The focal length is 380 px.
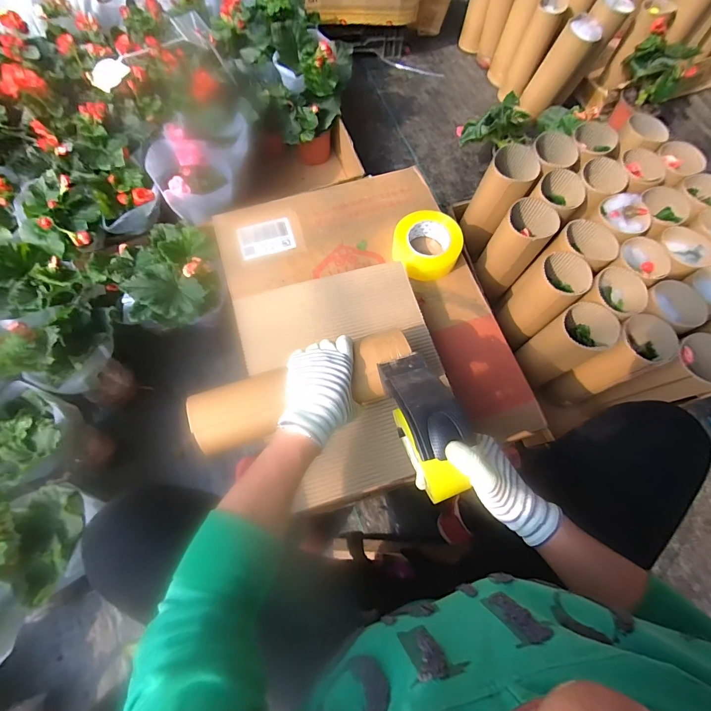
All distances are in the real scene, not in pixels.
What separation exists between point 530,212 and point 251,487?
73.0 centimetres

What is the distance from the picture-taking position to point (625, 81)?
3.849 ft

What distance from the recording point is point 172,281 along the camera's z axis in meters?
0.79

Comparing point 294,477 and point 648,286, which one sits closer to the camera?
point 294,477

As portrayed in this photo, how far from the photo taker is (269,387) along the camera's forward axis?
529 millimetres

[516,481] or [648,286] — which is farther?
[648,286]

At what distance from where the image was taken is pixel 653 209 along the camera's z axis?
2.713 feet

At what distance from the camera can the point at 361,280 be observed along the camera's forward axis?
2.183 ft

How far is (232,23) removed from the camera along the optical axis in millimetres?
984

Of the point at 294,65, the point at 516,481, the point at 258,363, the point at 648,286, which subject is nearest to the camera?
the point at 516,481

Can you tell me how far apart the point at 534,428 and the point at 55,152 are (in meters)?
1.14

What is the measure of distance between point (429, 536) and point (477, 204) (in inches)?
29.15

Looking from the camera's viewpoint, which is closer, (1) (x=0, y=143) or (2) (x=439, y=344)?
(2) (x=439, y=344)

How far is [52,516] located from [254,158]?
0.97 metres

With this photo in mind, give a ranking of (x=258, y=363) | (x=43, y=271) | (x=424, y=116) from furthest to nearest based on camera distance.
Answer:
(x=424, y=116) → (x=43, y=271) → (x=258, y=363)

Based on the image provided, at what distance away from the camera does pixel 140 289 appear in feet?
2.54

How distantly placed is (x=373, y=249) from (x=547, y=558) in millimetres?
606

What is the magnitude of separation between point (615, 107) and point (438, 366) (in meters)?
1.30

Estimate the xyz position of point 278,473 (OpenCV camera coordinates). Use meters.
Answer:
(-0.079, 0.121, 0.383)

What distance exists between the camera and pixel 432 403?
411mm

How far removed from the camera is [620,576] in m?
0.34

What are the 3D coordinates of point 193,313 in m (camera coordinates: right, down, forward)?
(-0.355, -0.092, 0.821)

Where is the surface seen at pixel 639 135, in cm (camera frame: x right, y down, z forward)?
(61.3, -47.4, 80.8)
